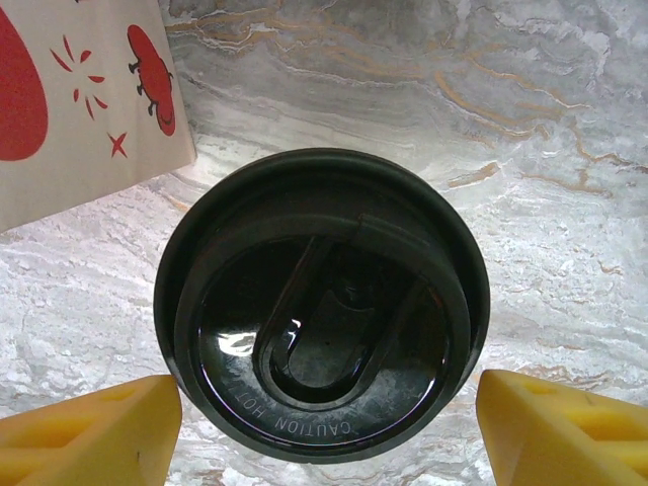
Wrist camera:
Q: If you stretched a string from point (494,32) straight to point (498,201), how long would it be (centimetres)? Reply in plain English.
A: The vector from point (494,32) to point (498,201) has a length of 7.4 cm.
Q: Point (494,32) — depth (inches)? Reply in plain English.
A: Relative to the camera, point (494,32) sits at a depth of 6.6 in.
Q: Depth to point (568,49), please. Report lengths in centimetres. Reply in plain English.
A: The camera sees point (568,49) at a depth of 17.0 cm.
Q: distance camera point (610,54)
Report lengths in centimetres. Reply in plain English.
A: In this image, the depth of point (610,54) is roughly 17.0 cm.
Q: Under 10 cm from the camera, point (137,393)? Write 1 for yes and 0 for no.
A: 1
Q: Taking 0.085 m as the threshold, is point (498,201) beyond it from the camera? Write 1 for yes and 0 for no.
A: 1
